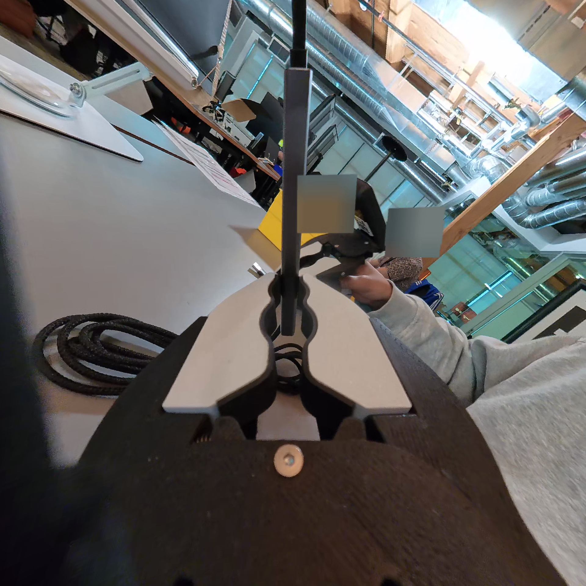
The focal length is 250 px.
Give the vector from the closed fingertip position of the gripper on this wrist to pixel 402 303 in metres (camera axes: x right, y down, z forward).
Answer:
(0.173, 0.026, 0.244)

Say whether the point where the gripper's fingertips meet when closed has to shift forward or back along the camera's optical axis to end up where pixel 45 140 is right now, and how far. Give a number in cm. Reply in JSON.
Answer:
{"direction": "forward", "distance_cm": 11.0}

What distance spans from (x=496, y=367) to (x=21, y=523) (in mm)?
489

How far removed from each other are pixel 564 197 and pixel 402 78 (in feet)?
9.790

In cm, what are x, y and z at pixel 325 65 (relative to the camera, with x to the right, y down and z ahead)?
(62.4, -441.3, 476.8)

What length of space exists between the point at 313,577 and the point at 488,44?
3.246 metres

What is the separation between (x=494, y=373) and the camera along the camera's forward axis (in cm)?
36.7

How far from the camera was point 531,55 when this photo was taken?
1.827 m

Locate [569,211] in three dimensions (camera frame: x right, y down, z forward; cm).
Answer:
(309.9, -91.3, 276.0)

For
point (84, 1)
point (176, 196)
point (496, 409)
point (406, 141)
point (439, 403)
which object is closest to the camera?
point (439, 403)

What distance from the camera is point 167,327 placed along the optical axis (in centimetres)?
18.4

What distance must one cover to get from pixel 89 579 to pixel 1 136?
336 mm

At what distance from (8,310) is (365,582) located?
181 millimetres

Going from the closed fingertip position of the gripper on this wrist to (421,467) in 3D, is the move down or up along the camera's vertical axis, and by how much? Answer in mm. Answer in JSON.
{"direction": "down", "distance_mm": 44}

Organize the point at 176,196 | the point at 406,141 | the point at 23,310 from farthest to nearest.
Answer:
the point at 406,141, the point at 176,196, the point at 23,310

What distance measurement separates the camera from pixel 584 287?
0.702m

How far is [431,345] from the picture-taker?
0.399 metres

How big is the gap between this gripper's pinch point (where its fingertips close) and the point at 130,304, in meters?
0.122

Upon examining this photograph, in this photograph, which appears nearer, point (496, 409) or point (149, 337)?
point (149, 337)

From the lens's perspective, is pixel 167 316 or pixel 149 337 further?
pixel 167 316

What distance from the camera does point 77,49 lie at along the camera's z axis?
120.15 inches

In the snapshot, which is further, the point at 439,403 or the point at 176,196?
the point at 176,196

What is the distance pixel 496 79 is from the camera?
2230 mm

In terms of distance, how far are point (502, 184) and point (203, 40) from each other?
3115 millimetres

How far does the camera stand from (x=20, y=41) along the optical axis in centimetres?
252.9

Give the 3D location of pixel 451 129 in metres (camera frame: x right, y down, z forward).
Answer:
(2.515, -2.583, 3.893)

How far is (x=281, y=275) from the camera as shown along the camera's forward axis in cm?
12.5
